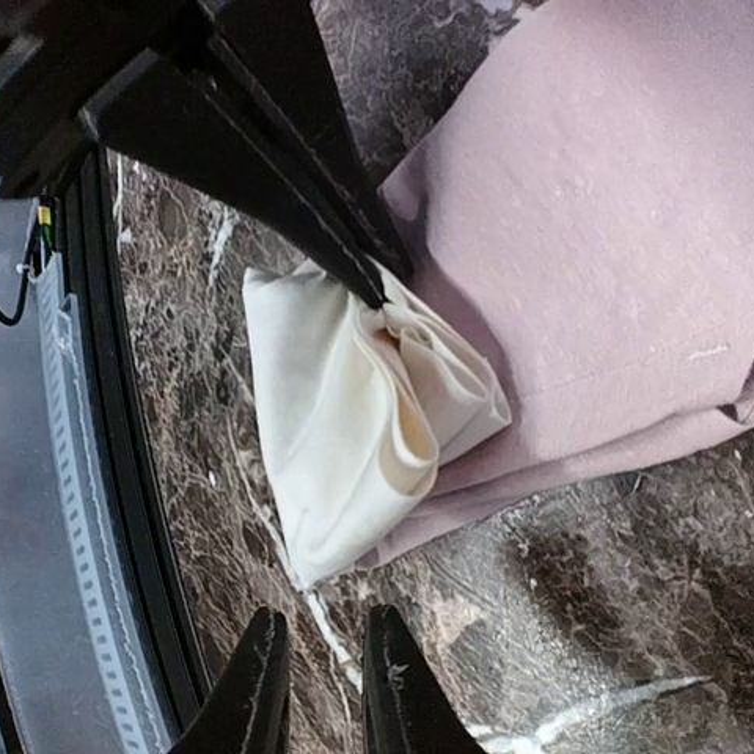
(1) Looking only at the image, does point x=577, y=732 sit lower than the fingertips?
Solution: yes
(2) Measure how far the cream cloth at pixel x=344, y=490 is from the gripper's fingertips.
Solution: 3.3 centimeters
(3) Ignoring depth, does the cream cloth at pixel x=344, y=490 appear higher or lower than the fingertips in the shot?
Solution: higher
